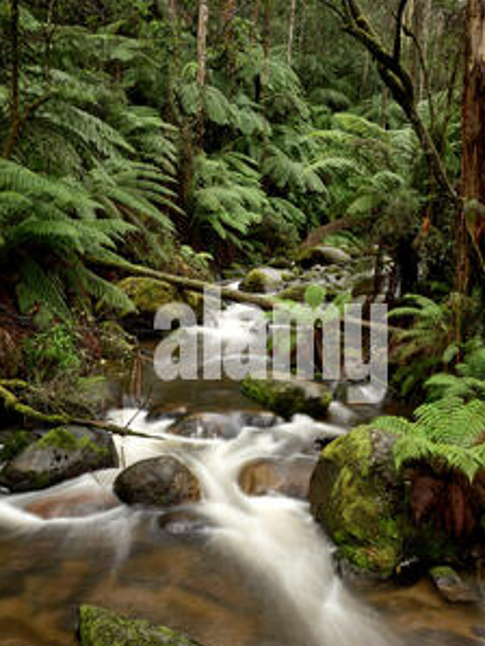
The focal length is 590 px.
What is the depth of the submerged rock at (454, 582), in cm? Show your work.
Edge pixels: (434, 567), (471, 604)
True size ≈ 31.8 cm
Size in the image = √((471 - 434)² + (604 - 567)²) = 52 px
Distance from the camera = focal length · true size / size in the image = 590 · 31.8 / 52 = 360.8 cm
